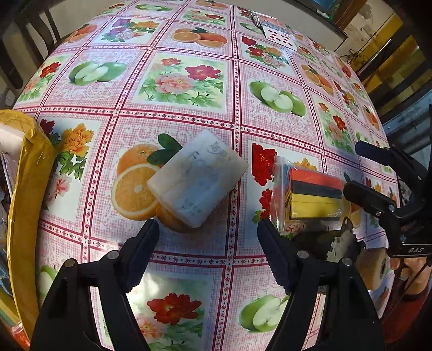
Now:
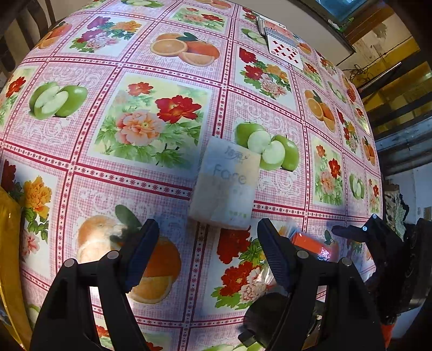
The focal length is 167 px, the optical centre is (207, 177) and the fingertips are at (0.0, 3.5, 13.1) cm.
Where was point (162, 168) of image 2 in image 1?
[197, 106]
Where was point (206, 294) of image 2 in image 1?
[247, 219]
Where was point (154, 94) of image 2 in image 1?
[183, 64]
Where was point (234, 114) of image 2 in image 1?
[246, 76]
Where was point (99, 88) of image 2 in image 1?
[136, 62]
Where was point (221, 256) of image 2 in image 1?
[256, 178]
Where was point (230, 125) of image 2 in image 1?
[245, 82]
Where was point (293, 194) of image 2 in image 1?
[307, 133]
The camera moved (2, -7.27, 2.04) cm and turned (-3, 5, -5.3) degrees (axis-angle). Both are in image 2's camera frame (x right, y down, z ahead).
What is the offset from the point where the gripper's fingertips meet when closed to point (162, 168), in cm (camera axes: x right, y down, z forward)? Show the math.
Match in image 1: (197, 106)
Lens distortion: small
With the camera's turn undone = (197, 106) rotated by (3, -5, 5.3) degrees = (189, 94)
Disparity in y = 94 - 168 = -74 px
Pixels from centre = 94 - 177 = -83 px
Depth = (focal length · move down - pixels from centre · move ahead) / disparity = (167 · (-7.27) - (-83) · 2.04) / (-74) = (-1214.09 - (-169.32)) / (-74) = -1044.77 / (-74) = 14.1 cm
Right of the camera = (x - centre x) · depth / focal length = (162 - 207) · 14.1 / 167 = -3.8 cm
Down from the camera = (y - centre y) · depth / focal length = (168 - 177) · 14.1 / 167 = -0.8 cm
From the fingertips = (right, down, depth) - fingertips = (-3.8, -0.8, 14.1) - (0.0, 3.5, 13.1) = (-3.8, -4.3, 1.0) cm
Between the fingers? no
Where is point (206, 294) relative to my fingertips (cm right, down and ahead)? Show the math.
Match in image 1: (247, 219)
Lens distortion: too large to triangulate
Depth by eye ≈ 12.1 cm
Right of the camera ≈ -0.1 cm
Down from the camera ≈ 10.4 cm
From the fingertips = (right, down, depth) - fingertips = (-0.1, 10.4, 12.1) - (0.0, 3.5, 13.1) = (-0.1, 6.9, -1.0) cm
Between the fingers? no
